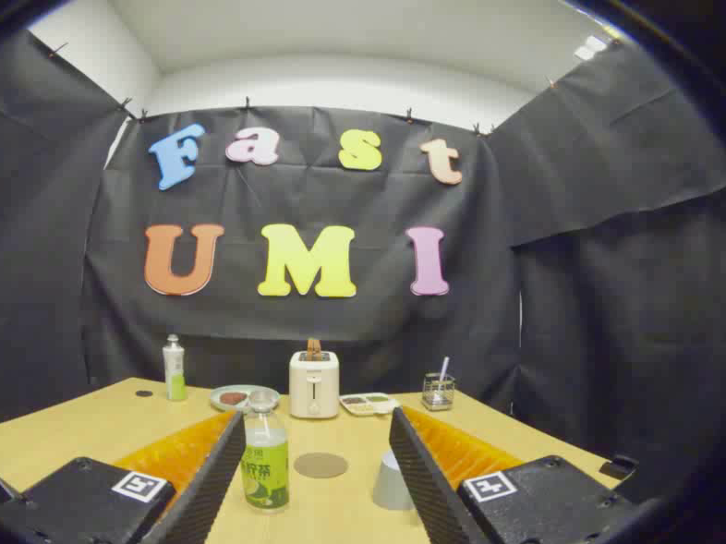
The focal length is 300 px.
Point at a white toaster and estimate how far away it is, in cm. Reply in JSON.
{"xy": [311, 368], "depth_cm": 69.2}
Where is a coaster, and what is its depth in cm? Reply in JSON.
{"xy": [320, 465], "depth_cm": 43.3}
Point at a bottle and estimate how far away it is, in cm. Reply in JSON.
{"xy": [266, 443], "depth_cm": 27.8}
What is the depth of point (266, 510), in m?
0.270
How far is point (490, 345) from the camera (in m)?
1.036
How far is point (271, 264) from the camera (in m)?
1.041
